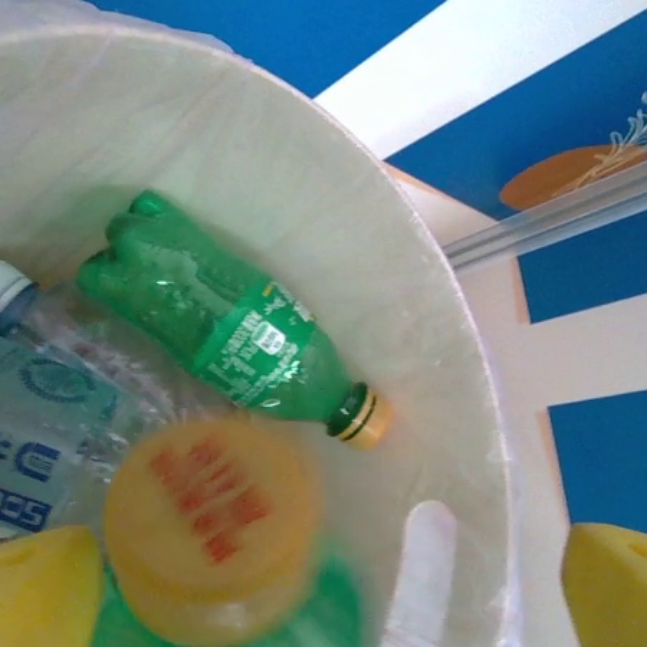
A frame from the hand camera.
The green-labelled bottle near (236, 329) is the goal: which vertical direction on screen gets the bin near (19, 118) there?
down
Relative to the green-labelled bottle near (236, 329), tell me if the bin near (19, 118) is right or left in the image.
left
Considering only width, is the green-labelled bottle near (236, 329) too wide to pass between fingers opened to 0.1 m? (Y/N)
N
